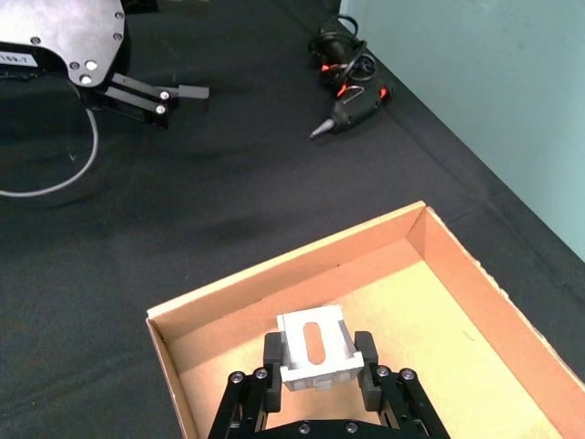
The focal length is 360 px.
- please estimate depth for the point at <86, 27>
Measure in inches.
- I'd estimate 8 inches.
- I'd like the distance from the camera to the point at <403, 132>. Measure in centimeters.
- That's 37 centimeters.
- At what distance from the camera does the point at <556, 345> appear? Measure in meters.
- Roughly 0.26 meters.
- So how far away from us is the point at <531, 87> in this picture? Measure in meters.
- 0.56 meters, roughly.
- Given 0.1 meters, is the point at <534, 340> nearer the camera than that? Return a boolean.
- False
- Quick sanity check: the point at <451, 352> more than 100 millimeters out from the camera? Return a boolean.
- True
